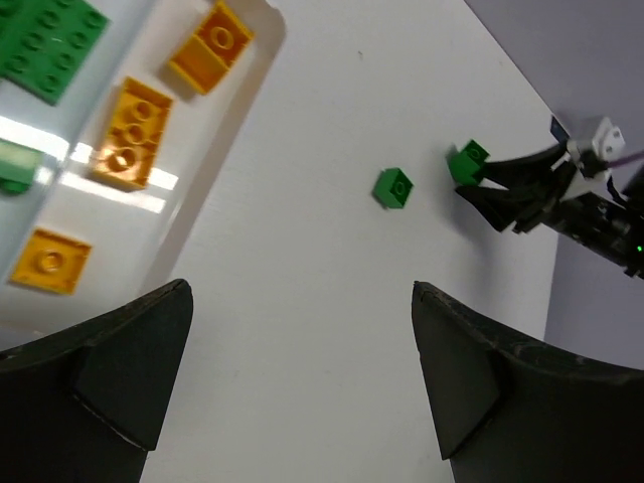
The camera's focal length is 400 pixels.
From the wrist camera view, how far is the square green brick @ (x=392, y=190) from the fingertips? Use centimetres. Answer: 29.0 cm
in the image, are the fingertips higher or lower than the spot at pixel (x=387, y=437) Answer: higher
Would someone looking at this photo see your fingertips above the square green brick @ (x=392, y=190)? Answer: no
